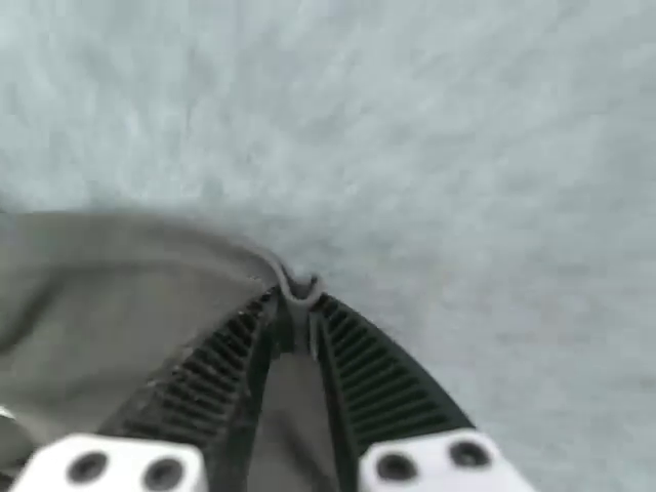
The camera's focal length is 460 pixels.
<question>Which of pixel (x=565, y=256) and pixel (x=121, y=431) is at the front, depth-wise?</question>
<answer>Pixel (x=121, y=431) is closer to the camera.</answer>
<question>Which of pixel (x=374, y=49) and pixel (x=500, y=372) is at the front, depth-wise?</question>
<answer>Pixel (x=374, y=49) is closer to the camera.</answer>
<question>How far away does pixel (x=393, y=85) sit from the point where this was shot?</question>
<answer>It's about 15.0 cm away.</answer>
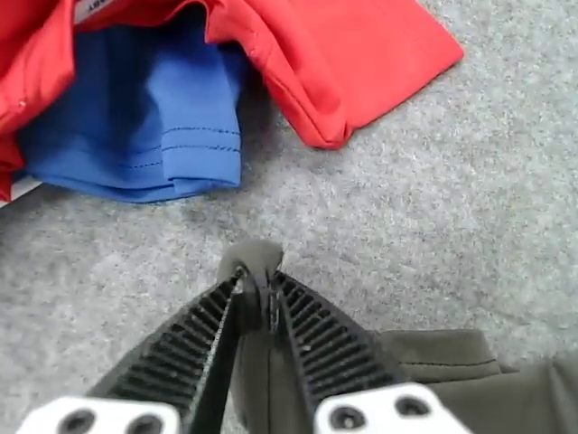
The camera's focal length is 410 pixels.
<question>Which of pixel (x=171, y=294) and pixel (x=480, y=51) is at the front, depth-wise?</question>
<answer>Pixel (x=171, y=294) is closer to the camera.</answer>
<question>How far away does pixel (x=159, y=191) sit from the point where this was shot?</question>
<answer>It's about 17.5 cm away.</answer>
